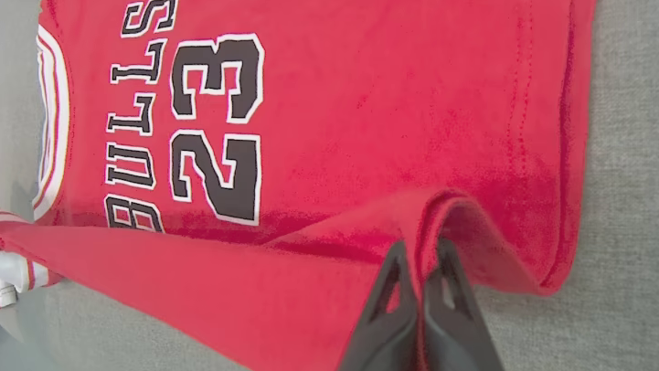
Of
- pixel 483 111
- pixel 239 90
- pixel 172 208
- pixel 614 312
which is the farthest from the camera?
pixel 172 208

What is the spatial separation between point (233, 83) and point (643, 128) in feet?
0.609

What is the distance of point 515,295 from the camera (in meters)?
0.146

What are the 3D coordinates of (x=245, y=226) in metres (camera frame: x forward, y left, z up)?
(0.231, 0.040, -0.019)

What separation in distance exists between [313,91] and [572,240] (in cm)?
12.4

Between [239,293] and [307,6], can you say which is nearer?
[239,293]

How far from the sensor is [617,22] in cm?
12.5

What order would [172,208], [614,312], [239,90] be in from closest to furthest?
1. [614,312]
2. [239,90]
3. [172,208]

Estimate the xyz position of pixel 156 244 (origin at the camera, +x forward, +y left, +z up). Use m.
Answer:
(0.194, 0.067, -0.023)

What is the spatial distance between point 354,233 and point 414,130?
4.5 centimetres

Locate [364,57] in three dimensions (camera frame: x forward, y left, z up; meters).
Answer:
(0.185, -0.014, 0.053)

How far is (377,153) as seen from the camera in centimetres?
18.0

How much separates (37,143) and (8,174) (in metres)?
0.089

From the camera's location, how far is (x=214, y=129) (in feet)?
0.810

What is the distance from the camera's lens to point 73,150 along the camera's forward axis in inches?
14.33

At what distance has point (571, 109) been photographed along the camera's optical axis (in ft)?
0.435

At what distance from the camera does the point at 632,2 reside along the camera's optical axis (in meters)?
0.122

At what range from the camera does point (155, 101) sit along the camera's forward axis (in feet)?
0.931

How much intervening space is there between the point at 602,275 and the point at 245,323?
0.115 meters

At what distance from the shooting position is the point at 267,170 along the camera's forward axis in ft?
0.724

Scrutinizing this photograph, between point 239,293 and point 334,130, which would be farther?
point 334,130

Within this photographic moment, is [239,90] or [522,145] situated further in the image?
[239,90]

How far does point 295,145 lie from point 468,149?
3.31 inches
